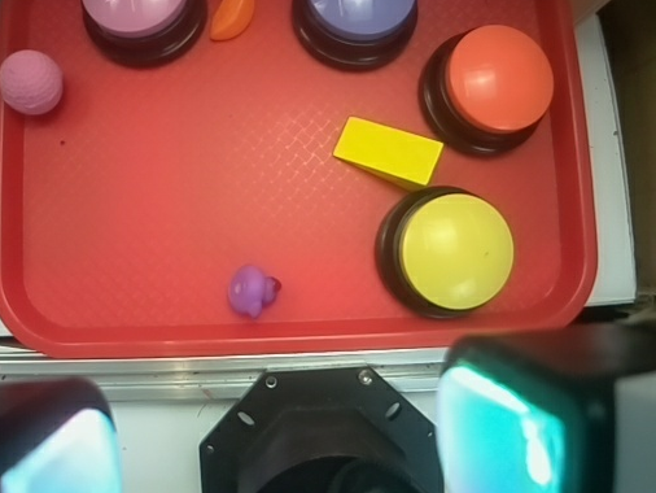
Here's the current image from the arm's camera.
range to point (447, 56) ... 0.282m
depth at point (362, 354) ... 0.285m
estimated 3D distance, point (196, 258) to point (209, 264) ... 0.009m
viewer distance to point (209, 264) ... 0.280m
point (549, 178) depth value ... 0.318m
